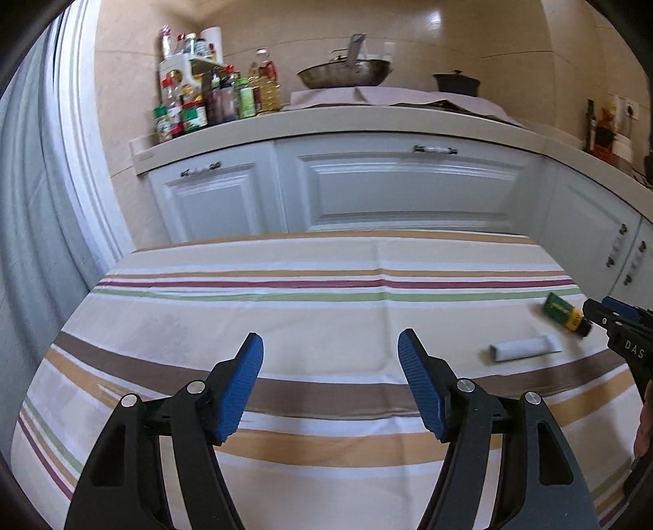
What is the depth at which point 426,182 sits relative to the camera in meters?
0.592

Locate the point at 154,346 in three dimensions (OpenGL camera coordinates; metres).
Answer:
(-0.181, -0.075, -0.204)

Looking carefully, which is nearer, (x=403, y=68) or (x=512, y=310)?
(x=512, y=310)

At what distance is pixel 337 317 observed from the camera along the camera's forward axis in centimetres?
22.9

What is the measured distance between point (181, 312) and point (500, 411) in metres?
0.290

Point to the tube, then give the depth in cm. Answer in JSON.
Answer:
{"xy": [524, 347], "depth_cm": 16.2}

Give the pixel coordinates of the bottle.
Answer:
(565, 316)

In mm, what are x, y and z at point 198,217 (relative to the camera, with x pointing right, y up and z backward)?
(-371, 161, -627)

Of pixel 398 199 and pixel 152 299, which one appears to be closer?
pixel 152 299

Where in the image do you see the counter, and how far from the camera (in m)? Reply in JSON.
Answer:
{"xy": [367, 114], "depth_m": 0.480}

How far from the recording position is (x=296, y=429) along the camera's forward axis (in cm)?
14.6

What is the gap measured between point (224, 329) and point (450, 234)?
32.7 cm

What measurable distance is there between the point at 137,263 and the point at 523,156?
981 mm

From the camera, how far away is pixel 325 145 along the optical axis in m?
0.538

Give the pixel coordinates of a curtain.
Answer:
(29, 204)

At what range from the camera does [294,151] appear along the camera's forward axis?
54.7cm

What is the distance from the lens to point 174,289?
27.9 cm

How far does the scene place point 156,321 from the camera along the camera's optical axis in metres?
0.232

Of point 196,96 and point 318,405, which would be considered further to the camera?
point 196,96

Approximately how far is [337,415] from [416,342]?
91 millimetres

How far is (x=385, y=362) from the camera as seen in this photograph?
7.33 inches
